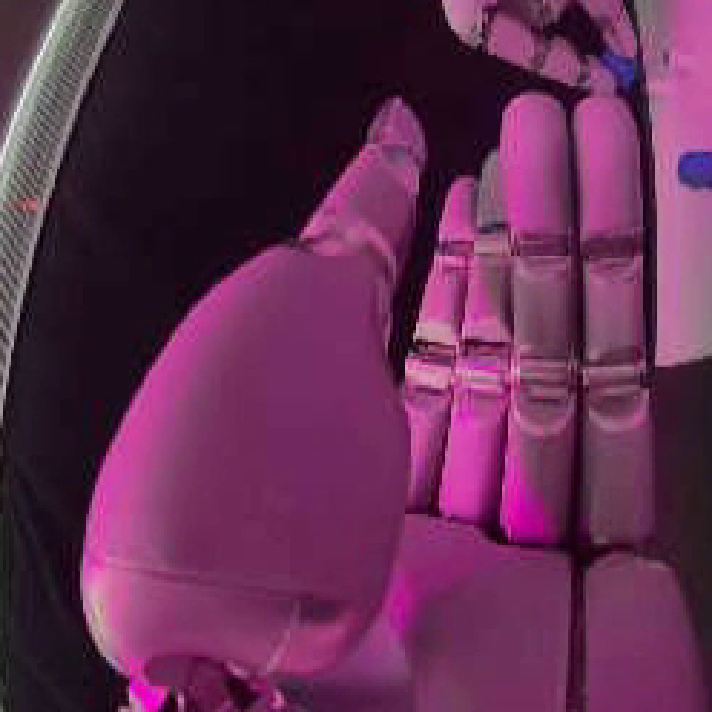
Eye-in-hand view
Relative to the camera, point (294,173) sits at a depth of 79 centimetres.
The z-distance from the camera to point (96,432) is 94 centimetres.
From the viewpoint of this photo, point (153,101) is 102 centimetres away.
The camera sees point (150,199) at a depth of 96 centimetres.
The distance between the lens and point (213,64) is 94 centimetres.
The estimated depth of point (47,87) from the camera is 114 centimetres.
